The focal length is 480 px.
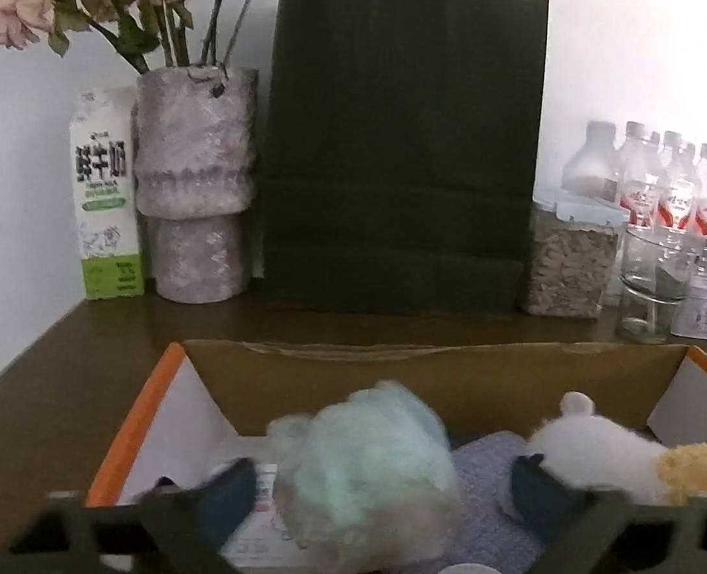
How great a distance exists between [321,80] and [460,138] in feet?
0.453

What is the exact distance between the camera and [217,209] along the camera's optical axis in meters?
0.455

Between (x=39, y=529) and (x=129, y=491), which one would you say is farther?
(x=129, y=491)

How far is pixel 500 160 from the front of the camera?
16.68 inches

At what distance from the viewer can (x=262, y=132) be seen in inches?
18.74

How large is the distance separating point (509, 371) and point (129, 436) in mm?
206

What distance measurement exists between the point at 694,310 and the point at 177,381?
20.56 inches

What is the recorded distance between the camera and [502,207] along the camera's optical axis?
439 mm

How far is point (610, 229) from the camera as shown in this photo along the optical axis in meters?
0.451

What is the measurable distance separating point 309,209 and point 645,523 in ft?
1.351

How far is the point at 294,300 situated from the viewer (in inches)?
18.83

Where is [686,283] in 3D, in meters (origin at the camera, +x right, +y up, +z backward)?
(0.371, 0.015, -0.448)

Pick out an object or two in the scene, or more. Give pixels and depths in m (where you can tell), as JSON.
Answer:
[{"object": "white carton", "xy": [254, 546], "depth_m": 0.161}, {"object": "seed jar", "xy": [570, 262], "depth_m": 0.463}, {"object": "black paper bag", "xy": [402, 151], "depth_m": 0.431}, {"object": "lilac cloth", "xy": [486, 494], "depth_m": 0.182}, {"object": "glass", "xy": [647, 295]}, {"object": "open cardboard box", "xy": [130, 429], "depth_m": 0.179}]

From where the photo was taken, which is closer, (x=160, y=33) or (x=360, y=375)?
(x=360, y=375)

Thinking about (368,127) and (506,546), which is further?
(368,127)

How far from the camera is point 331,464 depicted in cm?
12.4

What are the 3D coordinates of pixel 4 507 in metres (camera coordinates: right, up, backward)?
(-0.212, -0.121, -0.209)

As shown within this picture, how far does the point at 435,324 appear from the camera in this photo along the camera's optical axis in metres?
0.464
